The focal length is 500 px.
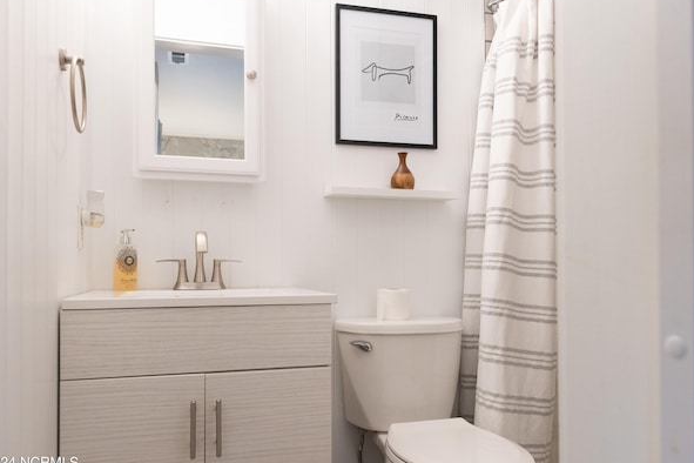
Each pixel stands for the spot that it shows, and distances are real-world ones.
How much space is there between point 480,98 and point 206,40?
1.04 metres

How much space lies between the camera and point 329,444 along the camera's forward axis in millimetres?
1397

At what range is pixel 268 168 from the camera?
180 cm

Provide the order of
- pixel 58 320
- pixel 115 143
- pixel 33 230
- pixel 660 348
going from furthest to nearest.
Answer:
pixel 115 143 > pixel 58 320 > pixel 33 230 > pixel 660 348

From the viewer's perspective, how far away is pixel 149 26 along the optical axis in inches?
64.1

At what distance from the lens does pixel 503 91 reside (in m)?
1.82

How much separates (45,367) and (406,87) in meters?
1.51

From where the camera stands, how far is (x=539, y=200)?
1.76 metres

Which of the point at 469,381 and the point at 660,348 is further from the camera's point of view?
the point at 469,381

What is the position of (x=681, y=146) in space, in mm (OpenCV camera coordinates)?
(146, -37, 217)

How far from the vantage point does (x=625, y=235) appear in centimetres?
25

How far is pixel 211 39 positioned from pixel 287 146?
0.44 m

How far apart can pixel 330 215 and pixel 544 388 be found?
0.95 metres

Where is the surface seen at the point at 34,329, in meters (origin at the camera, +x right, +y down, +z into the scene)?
(-0.65, 0.20, 1.03)

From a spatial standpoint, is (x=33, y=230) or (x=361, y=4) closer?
(x=33, y=230)

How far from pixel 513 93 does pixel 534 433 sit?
118 cm

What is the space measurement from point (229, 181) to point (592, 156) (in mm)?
1532

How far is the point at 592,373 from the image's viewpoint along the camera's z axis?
276mm

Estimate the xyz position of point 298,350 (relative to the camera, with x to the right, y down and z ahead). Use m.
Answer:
(-0.13, 0.33, 1.38)

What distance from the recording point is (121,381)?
4.11 ft

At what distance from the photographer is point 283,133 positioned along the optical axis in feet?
6.00

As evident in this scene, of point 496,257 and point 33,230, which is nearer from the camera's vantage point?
point 33,230

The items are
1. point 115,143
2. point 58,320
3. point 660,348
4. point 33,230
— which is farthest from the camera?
point 115,143
